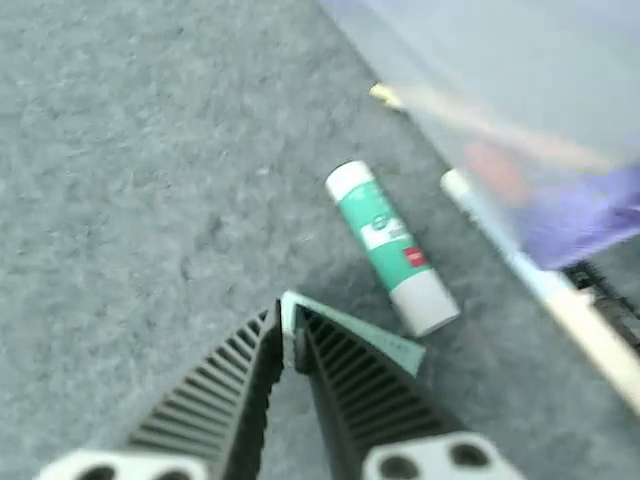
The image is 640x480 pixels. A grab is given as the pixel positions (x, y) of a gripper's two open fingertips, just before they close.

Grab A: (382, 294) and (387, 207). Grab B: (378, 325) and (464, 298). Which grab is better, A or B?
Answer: B

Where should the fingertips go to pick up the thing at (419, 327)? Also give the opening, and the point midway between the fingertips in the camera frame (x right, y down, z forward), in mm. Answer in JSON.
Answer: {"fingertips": [[343, 270], [426, 229]], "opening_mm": 42, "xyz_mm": [30, 4, 200]}

